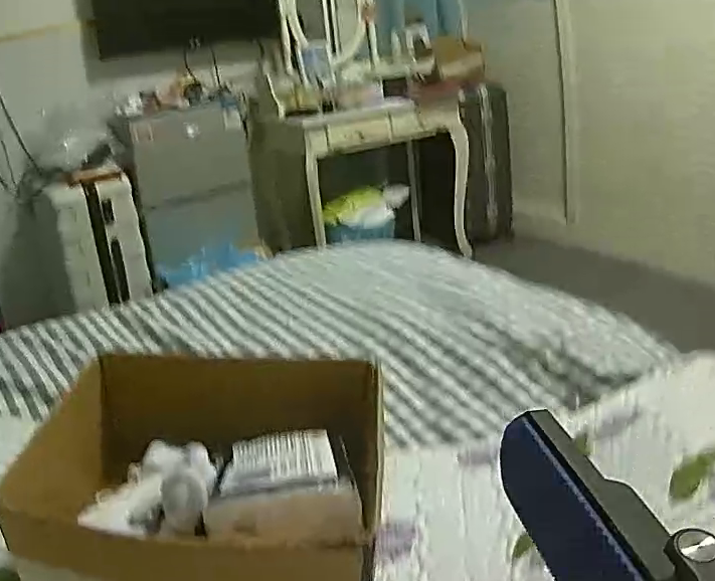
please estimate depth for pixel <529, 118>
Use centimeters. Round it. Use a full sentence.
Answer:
The distance between the lens and pixel <529, 118> is 265 cm.
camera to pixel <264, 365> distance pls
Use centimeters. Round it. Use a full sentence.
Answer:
Relative to the camera, pixel <264, 365> sits at a depth of 46 cm.
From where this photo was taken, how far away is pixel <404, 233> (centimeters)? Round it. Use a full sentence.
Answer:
Relative to the camera, pixel <404, 233> sits at a depth of 273 cm.
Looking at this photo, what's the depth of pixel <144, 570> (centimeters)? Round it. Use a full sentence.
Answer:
The estimated depth of pixel <144, 570> from the camera is 29 cm.
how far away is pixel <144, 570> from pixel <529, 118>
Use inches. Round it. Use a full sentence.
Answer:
Pixel <529, 118> and pixel <144, 570> are 105 in apart.
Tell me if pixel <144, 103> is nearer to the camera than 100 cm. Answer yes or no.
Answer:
No.
